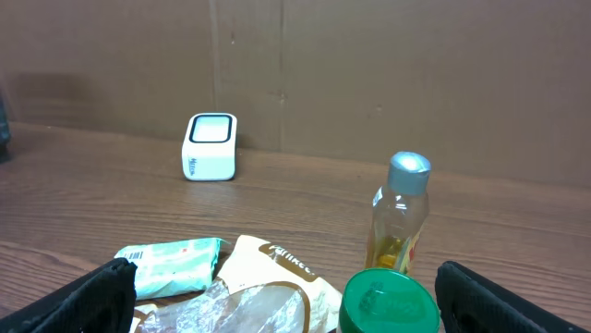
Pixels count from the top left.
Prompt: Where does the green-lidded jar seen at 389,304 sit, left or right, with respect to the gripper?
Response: Hmm, right.

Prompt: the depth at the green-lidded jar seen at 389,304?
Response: Approximately 0.206 metres.

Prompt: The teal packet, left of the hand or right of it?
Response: My answer: left.

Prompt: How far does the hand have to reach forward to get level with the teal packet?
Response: Roughly 0.168 metres ahead of the tips.

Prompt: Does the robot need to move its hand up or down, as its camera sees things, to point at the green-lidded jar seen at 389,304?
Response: Looks like down.

